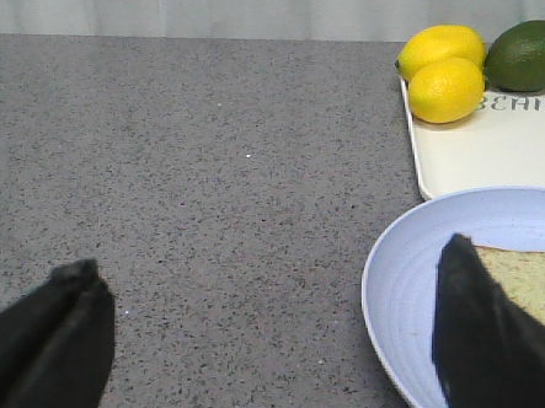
| the spot at (20, 268) camera distance | 15.9 inches |
| the spot at (208, 51)-the spot at (464, 48) closer to camera | the spot at (464, 48) |
| the spot at (63, 90) depth | 24.8 inches |
| farther object (the spot at (42, 253) | the spot at (183, 154)) | the spot at (183, 154) |
